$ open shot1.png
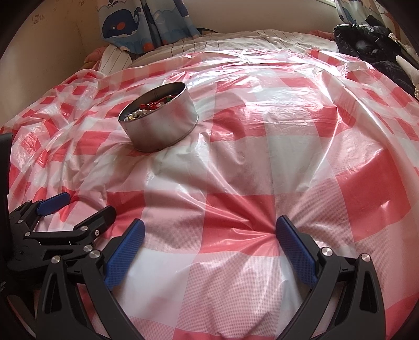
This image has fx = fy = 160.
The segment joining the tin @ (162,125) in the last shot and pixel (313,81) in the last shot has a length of 9.7in.
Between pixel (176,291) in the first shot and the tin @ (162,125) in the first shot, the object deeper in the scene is the tin @ (162,125) in the first shot.
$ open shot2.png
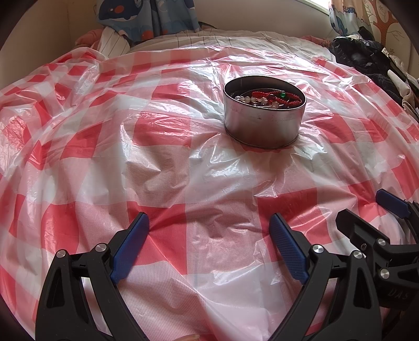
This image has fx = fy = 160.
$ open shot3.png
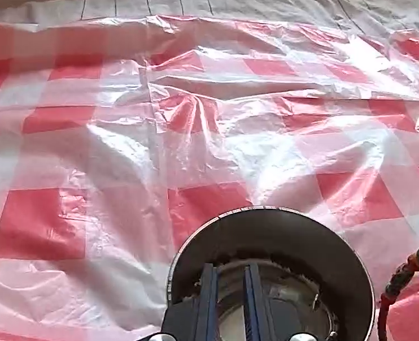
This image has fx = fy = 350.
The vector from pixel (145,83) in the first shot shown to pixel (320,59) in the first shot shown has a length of 21.0in.
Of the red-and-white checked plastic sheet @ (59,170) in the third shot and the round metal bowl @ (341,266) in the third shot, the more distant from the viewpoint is the red-and-white checked plastic sheet.
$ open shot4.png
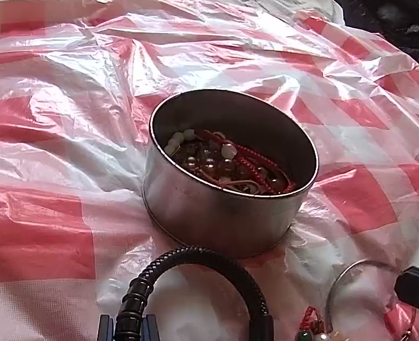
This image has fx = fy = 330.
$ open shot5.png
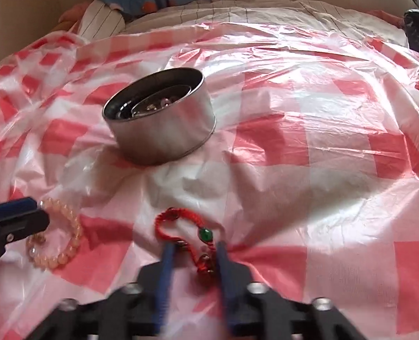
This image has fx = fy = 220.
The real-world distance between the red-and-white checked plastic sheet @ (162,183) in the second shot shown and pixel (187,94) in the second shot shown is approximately 6.1in.
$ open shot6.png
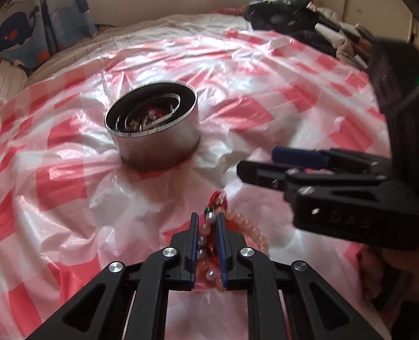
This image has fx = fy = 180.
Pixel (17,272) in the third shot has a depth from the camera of 6.5in.
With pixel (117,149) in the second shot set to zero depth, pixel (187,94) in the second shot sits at 3.6in.
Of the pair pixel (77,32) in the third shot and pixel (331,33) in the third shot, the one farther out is pixel (331,33) in the third shot.
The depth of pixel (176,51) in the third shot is 15.5in.
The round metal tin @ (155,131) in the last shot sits 5.2in from the camera.
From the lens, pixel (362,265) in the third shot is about 6.1in away.
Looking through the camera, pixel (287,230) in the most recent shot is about 5.0in away.
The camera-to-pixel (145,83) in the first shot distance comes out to 12.6in.
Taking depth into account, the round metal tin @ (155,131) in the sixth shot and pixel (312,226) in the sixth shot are 4.9in apart.
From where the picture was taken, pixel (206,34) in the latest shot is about 21.4in away.
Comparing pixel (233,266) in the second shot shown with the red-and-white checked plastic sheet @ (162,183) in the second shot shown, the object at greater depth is the red-and-white checked plastic sheet @ (162,183) in the second shot shown.
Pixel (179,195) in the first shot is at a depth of 5.1in.
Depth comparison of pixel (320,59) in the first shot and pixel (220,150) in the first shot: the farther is pixel (320,59) in the first shot.
